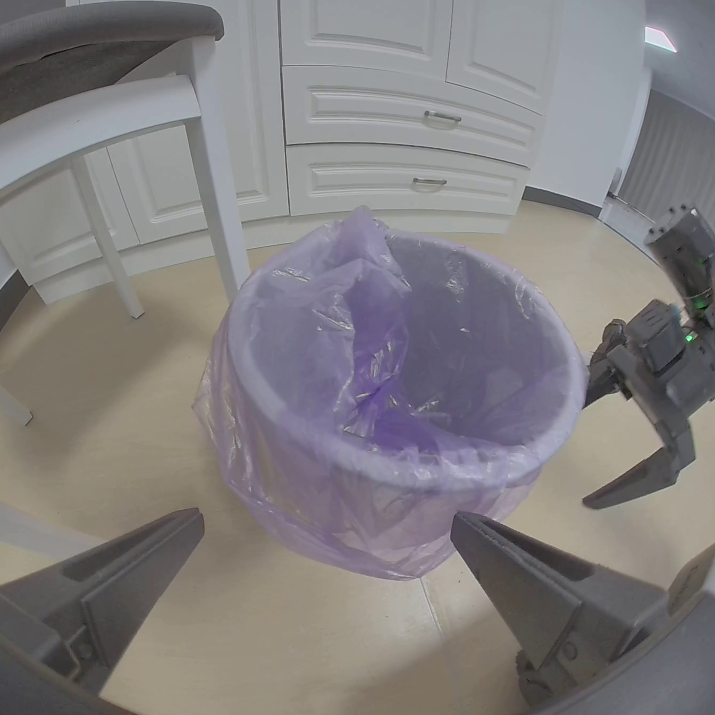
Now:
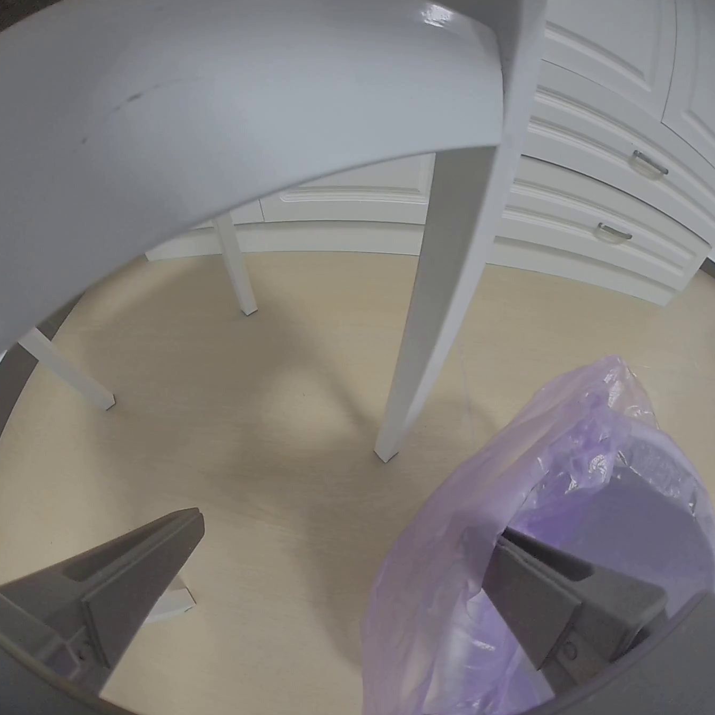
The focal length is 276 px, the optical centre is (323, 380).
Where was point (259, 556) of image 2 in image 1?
[170, 488]
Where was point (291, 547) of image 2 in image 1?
[196, 471]
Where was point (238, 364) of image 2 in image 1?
[133, 353]
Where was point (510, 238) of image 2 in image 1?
[344, 213]
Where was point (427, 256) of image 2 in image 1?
[197, 179]
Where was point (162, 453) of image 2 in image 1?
[77, 437]
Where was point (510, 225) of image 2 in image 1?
[339, 201]
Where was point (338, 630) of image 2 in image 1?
[255, 531]
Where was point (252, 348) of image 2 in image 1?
[143, 339]
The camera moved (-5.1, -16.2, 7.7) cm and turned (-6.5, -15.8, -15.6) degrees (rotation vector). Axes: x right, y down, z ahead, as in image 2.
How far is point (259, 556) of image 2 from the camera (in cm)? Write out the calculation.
Match in image 1: (170, 488)
Lens distortion: too large to triangulate
Depth: about 30.1 cm
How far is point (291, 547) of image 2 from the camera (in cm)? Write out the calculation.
Match in image 1: (196, 471)
Lens distortion: too large to triangulate
Depth: about 30.5 cm
